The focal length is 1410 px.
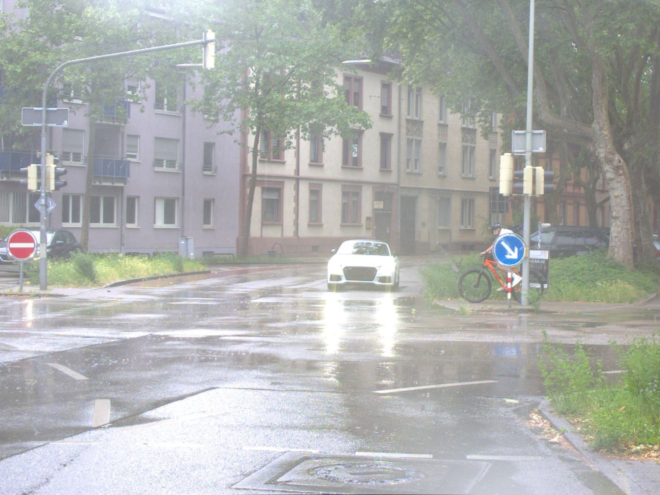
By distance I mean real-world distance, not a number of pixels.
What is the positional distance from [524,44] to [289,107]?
23416 mm

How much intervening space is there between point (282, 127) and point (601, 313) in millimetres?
38601

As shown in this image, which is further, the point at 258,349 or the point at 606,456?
the point at 258,349

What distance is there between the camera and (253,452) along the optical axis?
9256 millimetres

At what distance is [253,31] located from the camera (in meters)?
65.5

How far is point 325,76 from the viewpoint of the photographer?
6409 cm

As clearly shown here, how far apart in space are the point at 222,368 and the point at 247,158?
59.0 metres

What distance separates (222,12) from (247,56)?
2525 millimetres

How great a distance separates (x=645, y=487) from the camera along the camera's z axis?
8.24 metres

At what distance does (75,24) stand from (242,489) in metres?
47.7

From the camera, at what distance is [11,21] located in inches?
2087

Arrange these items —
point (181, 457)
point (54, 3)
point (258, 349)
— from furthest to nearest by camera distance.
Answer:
point (54, 3), point (258, 349), point (181, 457)

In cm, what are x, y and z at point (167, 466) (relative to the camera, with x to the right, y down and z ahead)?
(-98, 132, 858)

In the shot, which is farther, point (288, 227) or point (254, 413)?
point (288, 227)

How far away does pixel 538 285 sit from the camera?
29.7 metres

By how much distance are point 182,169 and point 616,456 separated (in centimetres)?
5972

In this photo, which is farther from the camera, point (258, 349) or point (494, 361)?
point (494, 361)

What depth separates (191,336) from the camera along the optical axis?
58.3ft

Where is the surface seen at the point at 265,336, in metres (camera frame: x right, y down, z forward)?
(-0.82, 1.12, 17.89)

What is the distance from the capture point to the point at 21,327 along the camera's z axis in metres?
30.0

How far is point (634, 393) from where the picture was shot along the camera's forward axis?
37.0 ft

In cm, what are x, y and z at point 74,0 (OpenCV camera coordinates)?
(-975, -937, 5401)

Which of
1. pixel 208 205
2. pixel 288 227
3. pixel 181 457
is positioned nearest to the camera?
pixel 181 457
